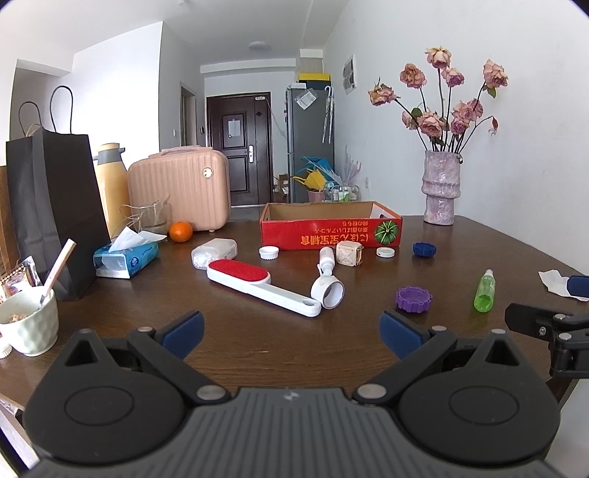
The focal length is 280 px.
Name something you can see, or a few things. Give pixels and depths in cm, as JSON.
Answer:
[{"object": "brown table", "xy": [479, 235], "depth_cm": 69.2}]

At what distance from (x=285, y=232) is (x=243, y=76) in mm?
4809

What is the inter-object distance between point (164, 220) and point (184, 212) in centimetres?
6.2

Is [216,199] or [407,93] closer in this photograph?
[216,199]

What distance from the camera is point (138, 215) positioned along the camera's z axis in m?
0.675

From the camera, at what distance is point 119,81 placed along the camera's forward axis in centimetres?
225.0

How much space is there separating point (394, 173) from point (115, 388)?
5.880ft

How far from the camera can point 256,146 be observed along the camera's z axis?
475.3 centimetres

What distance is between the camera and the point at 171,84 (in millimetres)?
2741

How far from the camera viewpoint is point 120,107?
2.355 metres

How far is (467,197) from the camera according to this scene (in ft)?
3.003

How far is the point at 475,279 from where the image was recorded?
0.438 meters

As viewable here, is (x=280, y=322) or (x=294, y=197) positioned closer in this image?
(x=280, y=322)

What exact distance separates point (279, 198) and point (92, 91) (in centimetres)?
335.9

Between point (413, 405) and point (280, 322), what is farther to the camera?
point (280, 322)

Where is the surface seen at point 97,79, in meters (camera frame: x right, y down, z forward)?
(-2.316, -1.962, 2.190)

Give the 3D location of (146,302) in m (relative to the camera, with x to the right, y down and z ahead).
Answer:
(-0.242, 0.096, 0.403)

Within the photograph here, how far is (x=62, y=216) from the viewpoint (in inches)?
14.47
